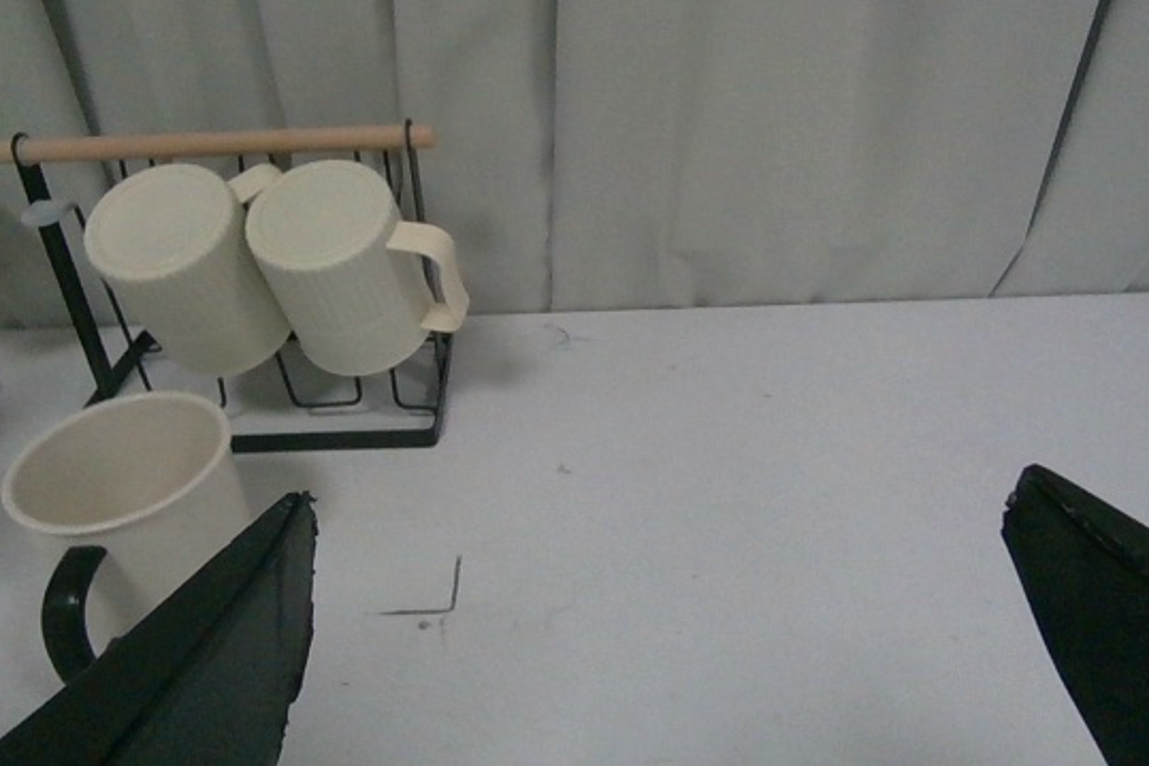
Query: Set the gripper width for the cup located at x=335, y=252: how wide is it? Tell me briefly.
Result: To grasp the cup located at x=335, y=252, the gripper must open about 0.083m.
